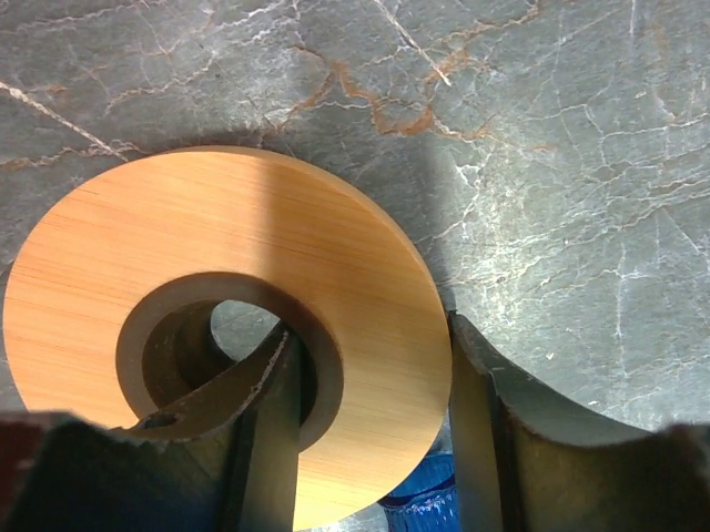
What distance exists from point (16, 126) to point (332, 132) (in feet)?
0.282

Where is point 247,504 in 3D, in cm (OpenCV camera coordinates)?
(-1.3, 3.0, 6.1)

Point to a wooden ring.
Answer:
[219, 255]

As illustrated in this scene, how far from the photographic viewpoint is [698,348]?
5.95 inches

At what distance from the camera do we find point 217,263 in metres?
0.119

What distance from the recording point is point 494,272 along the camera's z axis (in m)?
0.144

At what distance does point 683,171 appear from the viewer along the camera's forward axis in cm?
13.1

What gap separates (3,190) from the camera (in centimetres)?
14.2

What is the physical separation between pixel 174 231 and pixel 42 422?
0.087 m

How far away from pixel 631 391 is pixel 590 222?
0.066 meters

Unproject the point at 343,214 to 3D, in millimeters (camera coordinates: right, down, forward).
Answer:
(-3, -12, 114)

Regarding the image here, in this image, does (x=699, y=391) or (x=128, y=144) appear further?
(x=699, y=391)

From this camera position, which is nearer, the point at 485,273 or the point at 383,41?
the point at 383,41

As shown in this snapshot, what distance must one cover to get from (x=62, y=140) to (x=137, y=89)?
2.6cm

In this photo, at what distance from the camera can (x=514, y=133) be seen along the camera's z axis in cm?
12.9

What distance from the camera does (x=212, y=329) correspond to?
156 mm

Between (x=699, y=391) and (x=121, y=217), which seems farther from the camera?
(x=699, y=391)

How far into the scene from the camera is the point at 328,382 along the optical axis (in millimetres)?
129
